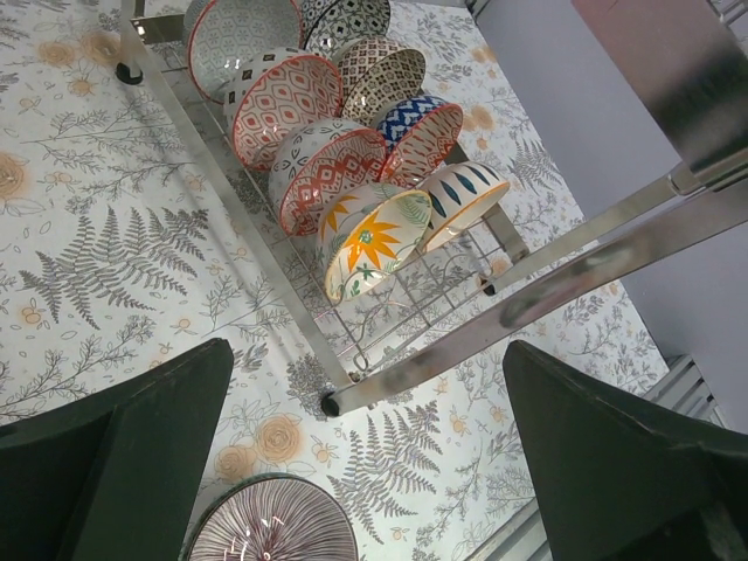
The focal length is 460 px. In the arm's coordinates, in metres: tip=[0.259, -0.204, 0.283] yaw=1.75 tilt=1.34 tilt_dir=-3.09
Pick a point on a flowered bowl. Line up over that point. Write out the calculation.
Flowered bowl: at (463, 189)
Going straight down, the gripper lands at: (206, 433)
Offset right in the image ~ 0.169 m
Offset up in the image ~ 0.209 m
Image right, in the arm's axes = (cos(yaw), sin(yaw)) = (cos(1.75), sin(1.75)) = (-0.178, 0.984)
Image up, in the arm's axes = (-sin(yaw), cos(yaw)) = (-0.984, -0.178)
Move = offset right * image right + offset up * image up = 0.169 * (-0.178, 0.984) + 0.209 * (-0.984, -0.178) = (-0.236, 0.129) m
New position = tip + move = (0.259, -0.204) + (-0.236, 0.129) = (0.023, -0.075) m
Distance to move = sqrt((-0.236)**2 + 0.129**2) = 0.269 m
Lined up already (within 0.02 m)? 0.269 >= 0.02, so no
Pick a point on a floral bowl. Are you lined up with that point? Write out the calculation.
Floral bowl: at (282, 90)
Going straight down, the gripper lands at: (206, 433)
Offset right in the image ~ 0.008 m
Offset up in the image ~ 0.309 m
Image right, in the arm's axes = (cos(yaw), sin(yaw)) = (cos(1.75), sin(1.75)) = (-0.178, 0.984)
Image up, in the arm's axes = (-sin(yaw), cos(yaw)) = (-0.984, -0.178)
Move = offset right * image right + offset up * image up = 0.008 * (-0.178, 0.984) + 0.309 * (-0.984, -0.178) = (-0.305, -0.047) m
New position = tip + move = (0.259, -0.204) + (-0.305, -0.047) = (-0.046, -0.251) m
Distance to move = sqrt((-0.305)**2 + (-0.047)**2) = 0.309 m
Lined up (within 0.02 m)? 0.309 >= 0.02, so no
